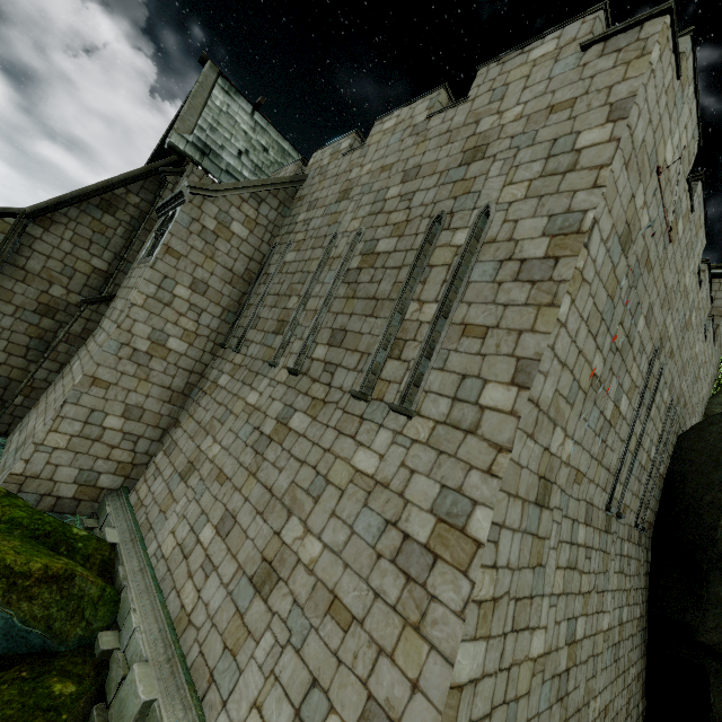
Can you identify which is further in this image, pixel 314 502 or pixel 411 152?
pixel 411 152

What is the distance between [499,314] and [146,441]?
9661mm

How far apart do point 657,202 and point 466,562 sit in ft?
21.5

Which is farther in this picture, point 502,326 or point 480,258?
point 480,258

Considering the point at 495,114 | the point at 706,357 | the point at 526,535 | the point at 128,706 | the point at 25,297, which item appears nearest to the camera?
the point at 526,535

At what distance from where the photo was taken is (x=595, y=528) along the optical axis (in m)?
6.55

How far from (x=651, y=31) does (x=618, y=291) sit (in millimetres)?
3594

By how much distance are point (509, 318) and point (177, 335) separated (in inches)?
358

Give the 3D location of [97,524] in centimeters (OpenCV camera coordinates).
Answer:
(-629, 389, 862)

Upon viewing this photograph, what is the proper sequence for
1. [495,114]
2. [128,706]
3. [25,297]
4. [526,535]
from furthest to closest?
[25,297] > [495,114] > [128,706] > [526,535]

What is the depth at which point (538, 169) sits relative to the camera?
17.8 feet

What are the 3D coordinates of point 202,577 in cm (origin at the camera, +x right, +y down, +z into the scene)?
(-258, 352, 588)

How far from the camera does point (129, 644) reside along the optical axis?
18.4 ft

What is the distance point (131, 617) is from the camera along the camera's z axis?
5.82 meters

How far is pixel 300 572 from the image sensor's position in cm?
482

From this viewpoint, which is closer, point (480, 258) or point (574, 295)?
point (574, 295)

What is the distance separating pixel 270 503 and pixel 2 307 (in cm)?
1125

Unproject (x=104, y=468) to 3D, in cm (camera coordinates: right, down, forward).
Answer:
(-656, 275, 923)

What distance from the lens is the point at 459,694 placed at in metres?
3.29

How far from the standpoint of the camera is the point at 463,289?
5.45 meters

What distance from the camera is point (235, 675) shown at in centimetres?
455

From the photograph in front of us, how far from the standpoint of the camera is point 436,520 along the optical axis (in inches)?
162

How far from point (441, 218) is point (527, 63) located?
328 centimetres
